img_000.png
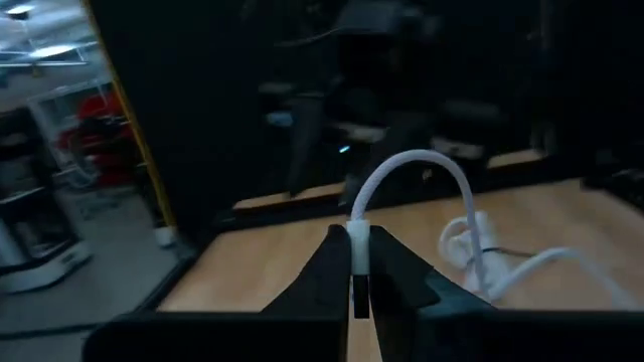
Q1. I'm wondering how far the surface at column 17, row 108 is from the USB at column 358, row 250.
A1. I'd say 11.1 feet.

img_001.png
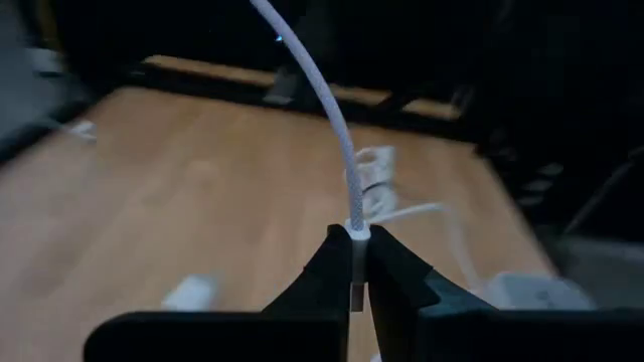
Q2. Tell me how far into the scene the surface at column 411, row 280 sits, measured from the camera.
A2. I'd estimate 0.2 feet.

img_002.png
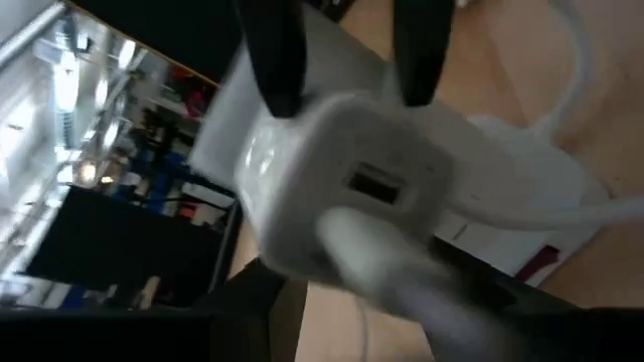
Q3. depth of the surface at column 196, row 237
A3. Maybe 10.3 feet.

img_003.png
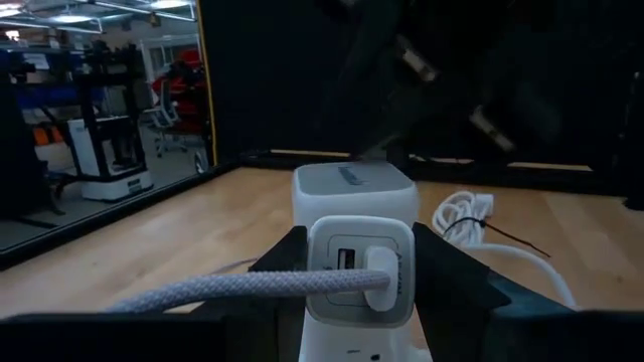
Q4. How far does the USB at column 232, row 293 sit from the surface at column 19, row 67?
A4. Around 12.6 feet.

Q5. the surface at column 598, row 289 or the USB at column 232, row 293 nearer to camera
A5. The USB at column 232, row 293, it seems.

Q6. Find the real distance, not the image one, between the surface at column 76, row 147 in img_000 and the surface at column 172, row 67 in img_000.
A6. About 10.7 feet, straight-line.

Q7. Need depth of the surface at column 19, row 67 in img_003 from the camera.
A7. Depth: 8.9 feet.

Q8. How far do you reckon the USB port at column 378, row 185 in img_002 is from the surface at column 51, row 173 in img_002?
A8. Approximately 16.0 feet.

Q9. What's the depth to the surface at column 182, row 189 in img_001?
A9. Approximately 1.4 feet.

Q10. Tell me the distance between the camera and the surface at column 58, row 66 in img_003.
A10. Around 9.4 feet.

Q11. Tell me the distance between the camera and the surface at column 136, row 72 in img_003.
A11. Its depth is about 9.3 feet.

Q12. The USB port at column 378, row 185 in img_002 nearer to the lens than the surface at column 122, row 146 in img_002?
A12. Yes

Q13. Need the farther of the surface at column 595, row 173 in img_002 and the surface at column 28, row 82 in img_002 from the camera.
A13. the surface at column 28, row 82 in img_002

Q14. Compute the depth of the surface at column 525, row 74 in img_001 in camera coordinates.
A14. It's 2.0 feet away.

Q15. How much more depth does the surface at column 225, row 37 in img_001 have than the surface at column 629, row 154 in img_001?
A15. My estimate is 1.2 feet.

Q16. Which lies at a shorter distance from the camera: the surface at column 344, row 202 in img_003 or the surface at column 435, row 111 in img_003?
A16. the surface at column 344, row 202 in img_003

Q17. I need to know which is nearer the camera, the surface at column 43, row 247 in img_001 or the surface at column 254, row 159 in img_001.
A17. That's the surface at column 43, row 247 in img_001.

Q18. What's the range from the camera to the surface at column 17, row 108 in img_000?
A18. Its depth is about 8.0 feet.

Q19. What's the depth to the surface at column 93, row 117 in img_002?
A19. Estimated at 12.9 feet.

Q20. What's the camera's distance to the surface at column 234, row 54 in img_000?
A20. It's roughly 4.0 feet from the lens.

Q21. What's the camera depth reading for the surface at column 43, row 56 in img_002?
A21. Its depth is about 11.4 feet.

